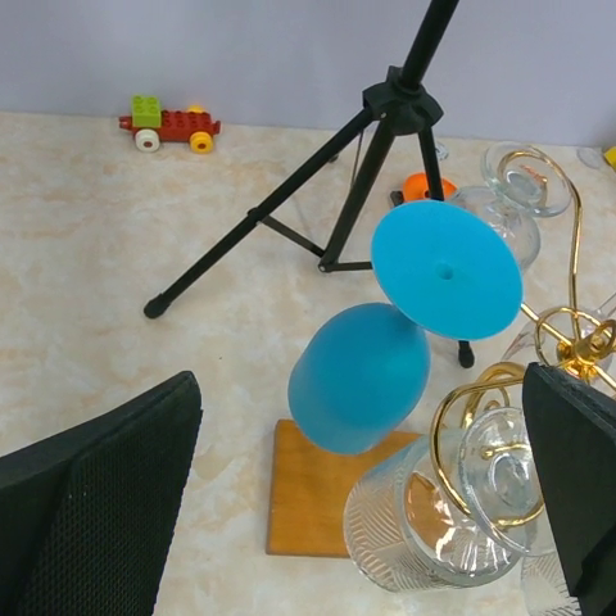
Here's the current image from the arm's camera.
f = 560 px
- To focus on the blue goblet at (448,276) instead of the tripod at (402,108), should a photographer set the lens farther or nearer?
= nearer
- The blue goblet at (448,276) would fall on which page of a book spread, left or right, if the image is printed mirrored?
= left
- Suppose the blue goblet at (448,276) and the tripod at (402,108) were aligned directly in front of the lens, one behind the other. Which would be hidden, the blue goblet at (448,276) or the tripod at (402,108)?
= the tripod
